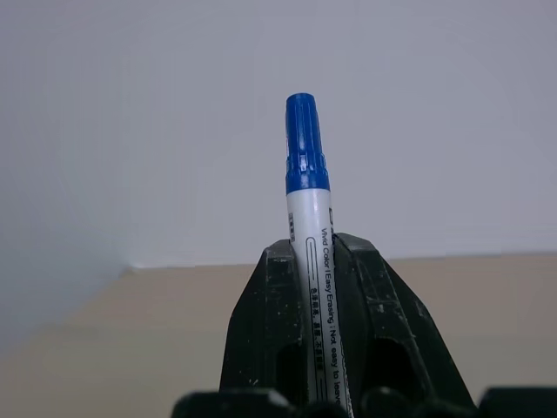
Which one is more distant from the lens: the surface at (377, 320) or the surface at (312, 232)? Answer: the surface at (312, 232)
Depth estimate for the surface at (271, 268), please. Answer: 74 millimetres
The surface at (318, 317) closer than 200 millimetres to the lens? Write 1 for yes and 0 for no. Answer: 1
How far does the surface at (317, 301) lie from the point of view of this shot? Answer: 87 millimetres
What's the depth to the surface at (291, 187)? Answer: 98 millimetres
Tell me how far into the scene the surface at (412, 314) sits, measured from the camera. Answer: 63 millimetres
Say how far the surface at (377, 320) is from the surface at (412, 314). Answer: 7 millimetres
